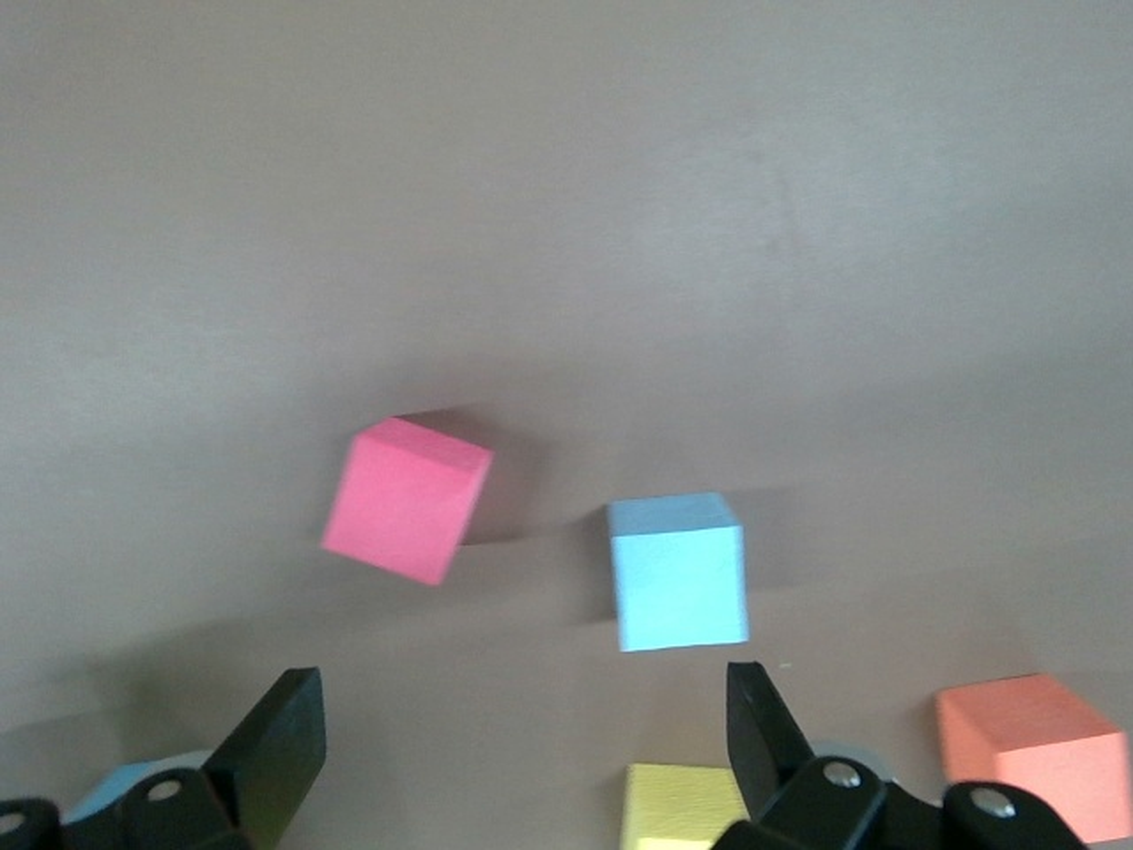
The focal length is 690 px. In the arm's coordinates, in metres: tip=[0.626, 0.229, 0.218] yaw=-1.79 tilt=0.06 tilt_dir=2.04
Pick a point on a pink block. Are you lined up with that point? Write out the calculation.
Pink block: pixel (411, 482)
Where the gripper would land: (566, 473)
Error right in the picture ≈ -0.071 m
Error up in the picture ≈ 0.009 m
Picture right, in the arm's axes = (cos(yaw), sin(yaw)) = (cos(-1.79), sin(-1.79)) = (-0.217, -0.976)
Picture up, in the arm's axes = (-sin(yaw), cos(yaw)) = (0.976, -0.217)
Move = error right × picture right + error up × picture up = -0.071 × (-0.217, -0.976) + 0.009 × (0.976, -0.217) = (0.024, 0.067) m
Goal = tip + move = (0.626, 0.229) + (0.024, 0.067) = (0.650, 0.296) m
Distance to move = √(0.024² + 0.067²) = 0.071 m
Lined up (within 0.02 m)? 0.071 ≥ 0.02, so no
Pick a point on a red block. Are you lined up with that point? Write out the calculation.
Red block: pixel (1024, 734)
Where the gripper would land: (566, 473)
Error right in the picture ≈ 0.238 m
Error up in the picture ≈ -0.130 m
Picture right, in the arm's axes = (cos(yaw), sin(yaw)) = (cos(-1.79), sin(-1.79)) = (-0.217, -0.976)
Picture up, in the arm's axes = (-sin(yaw), cos(yaw)) = (0.976, -0.217)
Move = error right × picture right + error up × picture up = 0.238 × (-0.217, -0.976) + (-0.130) × (0.976, -0.217) = (-0.179, -0.204) m
Goal = tip + move = (0.626, 0.229) + (-0.179, -0.204) = (0.447, 0.025) m
Distance to move = √((-0.179)² + (-0.204)²) = 0.271 m
Lined up (within 0.02 m)? 0.271 ≥ 0.02, so no
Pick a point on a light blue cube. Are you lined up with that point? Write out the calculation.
Light blue cube: pixel (678, 544)
Where the gripper would land: (566, 473)
Error right in the picture ≈ 0.056 m
Error up in the picture ≈ -0.022 m
Picture right, in the arm's axes = (cos(yaw), sin(yaw)) = (cos(-1.79), sin(-1.79)) = (-0.217, -0.976)
Picture up, in the arm's axes = (-sin(yaw), cos(yaw)) = (0.976, -0.217)
Move = error right × picture right + error up × picture up = 0.056 × (-0.217, -0.976) + (-0.022) × (0.976, -0.217) = (-0.034, -0.050) m
Goal = tip + move = (0.626, 0.229) + (-0.034, -0.050) = (0.592, 0.179) m
Distance to move = √((-0.034)² + (-0.050)²) = 0.060 m
Lined up (within 0.02 m)? 0.060 ≥ 0.02, so no
